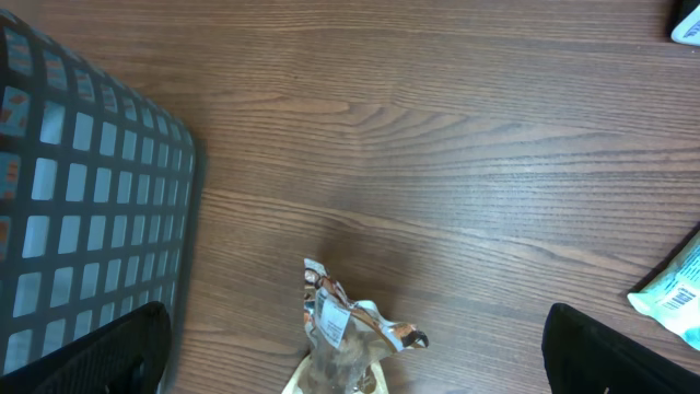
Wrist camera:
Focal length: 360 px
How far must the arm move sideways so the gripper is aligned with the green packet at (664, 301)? right 29.5cm
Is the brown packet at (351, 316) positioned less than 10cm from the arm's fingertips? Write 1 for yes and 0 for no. 0
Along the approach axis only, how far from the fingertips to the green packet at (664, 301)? approximately 18.6cm
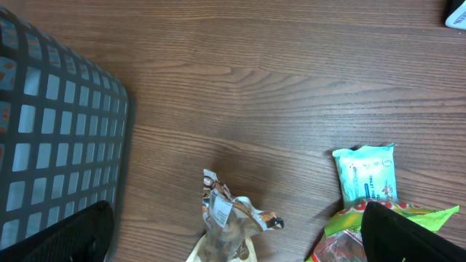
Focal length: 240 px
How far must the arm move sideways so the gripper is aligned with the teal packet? right 18.1cm
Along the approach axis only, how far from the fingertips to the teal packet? approximately 20.1cm
